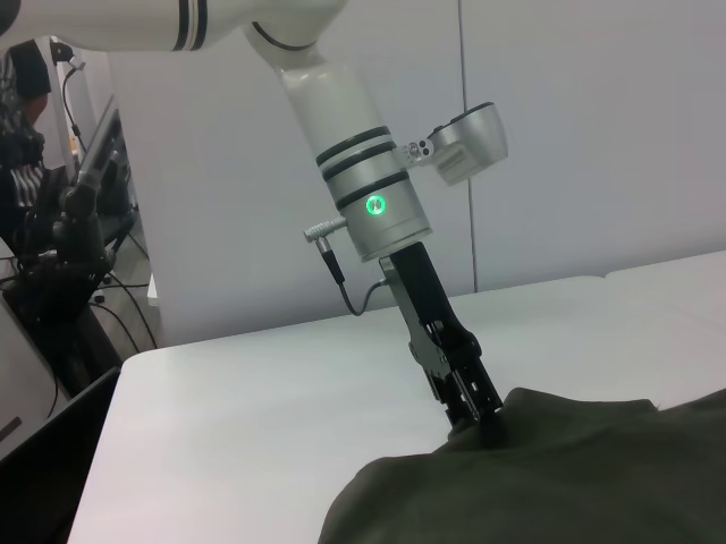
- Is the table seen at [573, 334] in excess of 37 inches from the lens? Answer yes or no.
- no
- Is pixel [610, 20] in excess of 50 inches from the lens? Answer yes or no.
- no
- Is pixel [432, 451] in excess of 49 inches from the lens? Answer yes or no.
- no
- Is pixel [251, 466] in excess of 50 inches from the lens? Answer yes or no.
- no
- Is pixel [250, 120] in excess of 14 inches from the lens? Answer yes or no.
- yes
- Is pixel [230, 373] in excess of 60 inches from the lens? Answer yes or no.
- no
